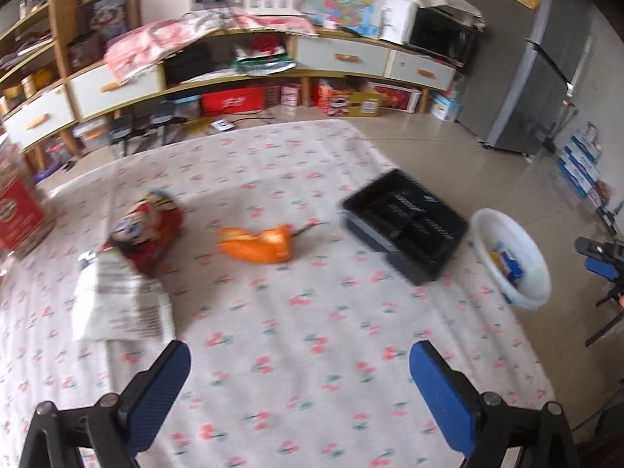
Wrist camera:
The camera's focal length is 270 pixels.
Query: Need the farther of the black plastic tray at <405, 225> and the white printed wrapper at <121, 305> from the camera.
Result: black plastic tray
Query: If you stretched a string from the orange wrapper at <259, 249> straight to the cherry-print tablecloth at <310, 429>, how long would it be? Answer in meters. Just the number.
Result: 0.157
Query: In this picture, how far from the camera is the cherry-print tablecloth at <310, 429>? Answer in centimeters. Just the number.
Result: 17.0
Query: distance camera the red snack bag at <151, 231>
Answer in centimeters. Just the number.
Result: 20.4
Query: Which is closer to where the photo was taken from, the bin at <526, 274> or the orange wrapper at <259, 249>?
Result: orange wrapper
